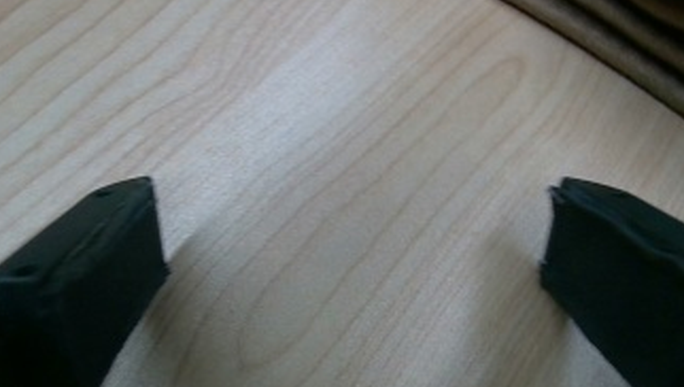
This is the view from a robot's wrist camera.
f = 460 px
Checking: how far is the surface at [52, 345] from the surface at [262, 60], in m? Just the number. 0.088
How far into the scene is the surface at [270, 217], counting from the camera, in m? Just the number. 0.104
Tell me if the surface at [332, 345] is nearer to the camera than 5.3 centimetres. Nope
